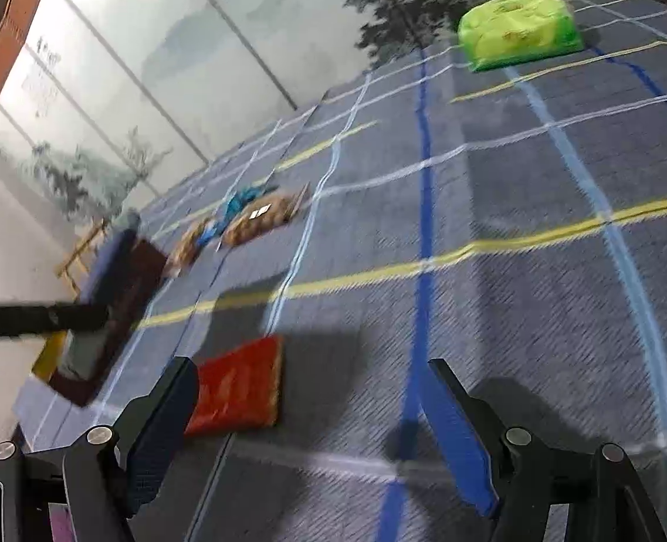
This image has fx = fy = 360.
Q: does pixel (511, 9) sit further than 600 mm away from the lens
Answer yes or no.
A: No
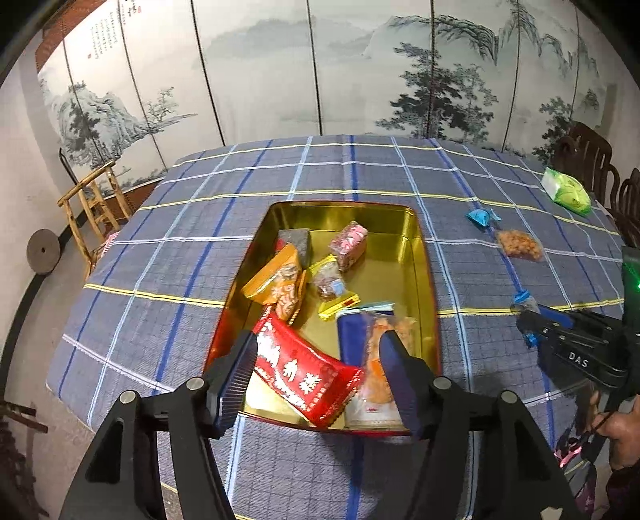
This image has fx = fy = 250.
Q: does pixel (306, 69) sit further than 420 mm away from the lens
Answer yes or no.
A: Yes
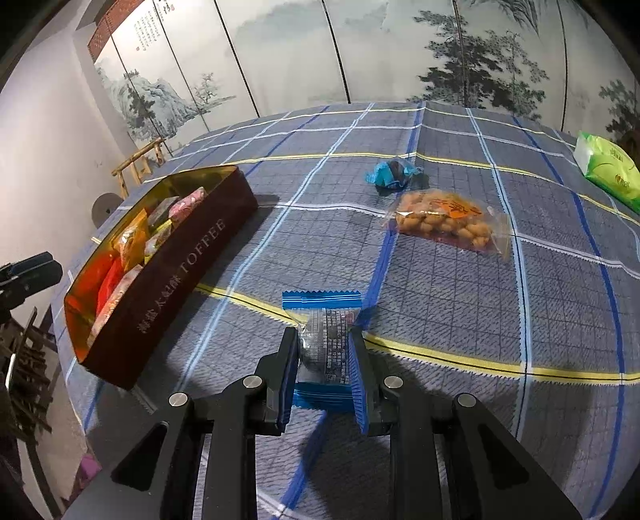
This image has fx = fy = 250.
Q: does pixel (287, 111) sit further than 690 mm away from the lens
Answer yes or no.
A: Yes
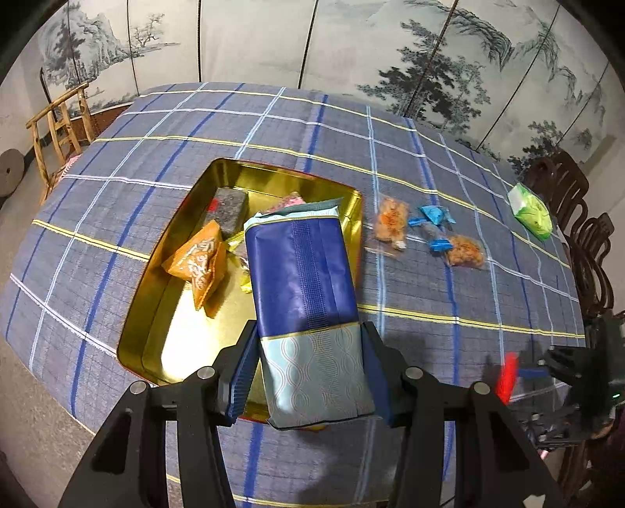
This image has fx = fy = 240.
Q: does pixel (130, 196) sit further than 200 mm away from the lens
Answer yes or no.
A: Yes
